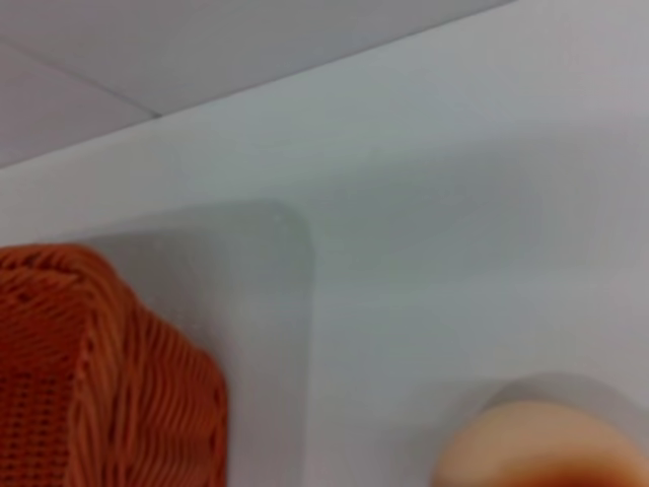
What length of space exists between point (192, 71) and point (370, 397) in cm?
19.8

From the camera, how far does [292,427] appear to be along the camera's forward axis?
0.291 m

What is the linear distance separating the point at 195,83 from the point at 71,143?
0.127 metres

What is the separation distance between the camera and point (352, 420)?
0.908 ft

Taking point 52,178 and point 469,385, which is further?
point 52,178

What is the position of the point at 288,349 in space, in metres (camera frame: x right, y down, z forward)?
(-0.021, 0.052, 0.303)

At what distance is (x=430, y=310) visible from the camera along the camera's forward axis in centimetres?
27.3

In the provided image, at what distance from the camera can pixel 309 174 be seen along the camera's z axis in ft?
1.059

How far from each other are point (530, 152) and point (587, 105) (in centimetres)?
3.0

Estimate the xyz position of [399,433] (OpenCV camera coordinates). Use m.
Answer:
(0.029, 0.081, 0.263)

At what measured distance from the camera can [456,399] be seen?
0.836ft

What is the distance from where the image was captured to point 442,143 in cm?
29.0

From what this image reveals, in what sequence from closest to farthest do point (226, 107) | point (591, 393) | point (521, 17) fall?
point (591, 393), point (521, 17), point (226, 107)

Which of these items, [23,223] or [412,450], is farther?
[23,223]

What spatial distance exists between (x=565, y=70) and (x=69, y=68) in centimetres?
25.1

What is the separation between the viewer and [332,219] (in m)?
0.309

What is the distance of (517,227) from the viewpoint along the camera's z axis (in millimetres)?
264

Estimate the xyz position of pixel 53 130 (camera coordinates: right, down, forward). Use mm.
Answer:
(-180, -74, 401)

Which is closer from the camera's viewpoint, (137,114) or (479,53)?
(479,53)

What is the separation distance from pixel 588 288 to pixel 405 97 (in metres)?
0.128

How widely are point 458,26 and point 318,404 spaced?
0.636 ft

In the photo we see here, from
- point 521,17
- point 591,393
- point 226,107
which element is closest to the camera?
point 591,393

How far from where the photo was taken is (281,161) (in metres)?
0.334
